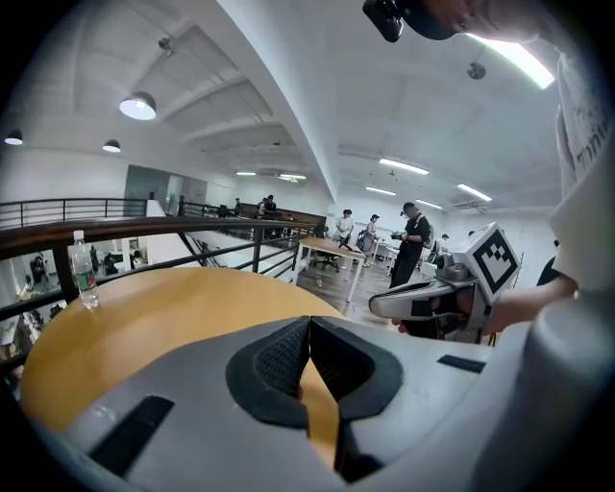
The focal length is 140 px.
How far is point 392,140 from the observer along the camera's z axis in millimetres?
2838

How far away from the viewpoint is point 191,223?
63.1cm

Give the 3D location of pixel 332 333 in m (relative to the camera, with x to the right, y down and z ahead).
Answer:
(0.015, 0.053, 0.079)

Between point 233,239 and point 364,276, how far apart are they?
383.9 centimetres

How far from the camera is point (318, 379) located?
0.259 meters

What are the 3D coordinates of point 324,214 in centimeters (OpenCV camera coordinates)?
(63.4, -116.8, 536.1)

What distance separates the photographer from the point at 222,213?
434.6cm

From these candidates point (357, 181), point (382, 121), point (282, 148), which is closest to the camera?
point (382, 121)

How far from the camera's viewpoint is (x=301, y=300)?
580mm

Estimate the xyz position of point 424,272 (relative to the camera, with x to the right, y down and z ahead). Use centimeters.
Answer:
(241.1, 55.3, 249.9)

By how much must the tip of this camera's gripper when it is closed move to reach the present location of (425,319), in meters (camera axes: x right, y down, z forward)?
(0.128, 0.032, 0.019)

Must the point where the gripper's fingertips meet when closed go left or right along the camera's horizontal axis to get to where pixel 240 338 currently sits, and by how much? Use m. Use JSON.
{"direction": "left", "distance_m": 0.043}

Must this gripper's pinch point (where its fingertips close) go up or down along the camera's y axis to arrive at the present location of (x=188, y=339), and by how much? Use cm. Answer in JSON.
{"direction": "down", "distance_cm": 17.8}

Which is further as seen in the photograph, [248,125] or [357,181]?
[357,181]

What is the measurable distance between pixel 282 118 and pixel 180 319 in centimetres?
182.8

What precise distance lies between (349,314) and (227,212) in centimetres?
462.6

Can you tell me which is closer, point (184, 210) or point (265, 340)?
point (265, 340)

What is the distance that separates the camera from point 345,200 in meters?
5.331

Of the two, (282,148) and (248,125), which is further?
(282,148)

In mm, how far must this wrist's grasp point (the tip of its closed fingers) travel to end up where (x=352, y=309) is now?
1992

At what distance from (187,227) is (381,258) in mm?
5582

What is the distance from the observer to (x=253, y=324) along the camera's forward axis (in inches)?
15.27

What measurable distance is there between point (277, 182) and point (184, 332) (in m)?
6.110

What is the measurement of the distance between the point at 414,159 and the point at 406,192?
6.675ft

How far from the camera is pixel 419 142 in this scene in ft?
8.208

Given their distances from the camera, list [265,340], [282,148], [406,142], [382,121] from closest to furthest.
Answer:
1. [265,340]
2. [382,121]
3. [406,142]
4. [282,148]

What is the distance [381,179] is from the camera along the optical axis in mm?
4976
